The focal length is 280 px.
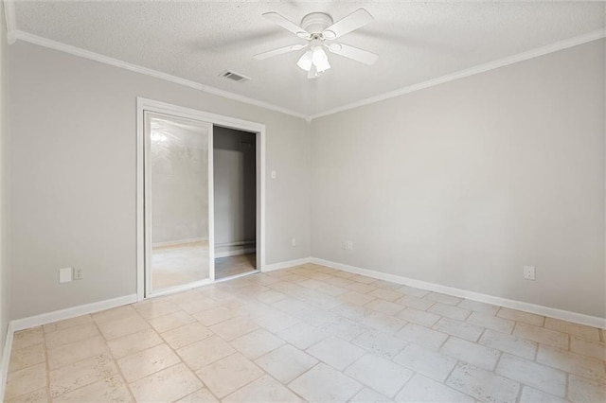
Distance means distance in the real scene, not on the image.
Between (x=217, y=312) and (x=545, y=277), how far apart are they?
3.14 m

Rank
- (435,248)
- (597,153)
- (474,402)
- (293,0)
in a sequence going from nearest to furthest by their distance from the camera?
(474,402), (293,0), (597,153), (435,248)

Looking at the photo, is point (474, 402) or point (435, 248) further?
point (435, 248)

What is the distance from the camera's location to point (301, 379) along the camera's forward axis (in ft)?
5.76

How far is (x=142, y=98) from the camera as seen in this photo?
120 inches

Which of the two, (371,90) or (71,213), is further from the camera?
(371,90)

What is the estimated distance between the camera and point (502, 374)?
5.92 feet

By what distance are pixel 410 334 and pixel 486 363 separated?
0.54 meters

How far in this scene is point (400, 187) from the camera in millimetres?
3680

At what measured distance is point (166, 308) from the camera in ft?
9.36

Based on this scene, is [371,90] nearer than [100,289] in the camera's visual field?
No

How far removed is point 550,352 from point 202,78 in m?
4.12

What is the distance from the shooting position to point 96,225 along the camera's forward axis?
109 inches

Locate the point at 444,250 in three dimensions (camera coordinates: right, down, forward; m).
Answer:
(1.65, 0.57, 3.29)

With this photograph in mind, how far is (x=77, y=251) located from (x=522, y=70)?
4624mm

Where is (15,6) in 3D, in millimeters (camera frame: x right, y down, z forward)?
(-2079, -1415, 2039)

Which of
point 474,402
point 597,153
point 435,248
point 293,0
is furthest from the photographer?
point 435,248

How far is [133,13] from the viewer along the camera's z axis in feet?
6.98

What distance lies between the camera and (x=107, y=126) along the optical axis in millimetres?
2842

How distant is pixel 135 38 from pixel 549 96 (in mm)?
3781

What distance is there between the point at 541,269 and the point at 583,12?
2136mm

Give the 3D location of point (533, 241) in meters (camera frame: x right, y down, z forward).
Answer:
(2.21, 0.39, 2.70)

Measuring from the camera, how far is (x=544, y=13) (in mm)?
2129
